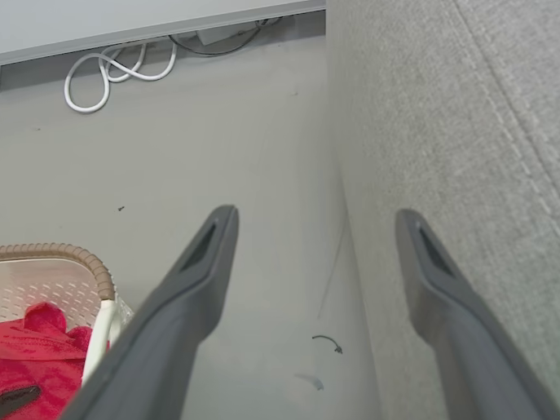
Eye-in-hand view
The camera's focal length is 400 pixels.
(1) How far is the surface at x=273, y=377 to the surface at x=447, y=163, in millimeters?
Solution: 332 mm.
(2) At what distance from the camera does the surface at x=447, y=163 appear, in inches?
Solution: 5.3 in.
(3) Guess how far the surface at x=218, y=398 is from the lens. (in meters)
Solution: 0.403 m.
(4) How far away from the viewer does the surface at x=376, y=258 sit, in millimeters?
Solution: 216 mm.
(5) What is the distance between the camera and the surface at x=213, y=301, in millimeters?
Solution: 87 mm.
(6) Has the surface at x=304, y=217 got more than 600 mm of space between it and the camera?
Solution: No.
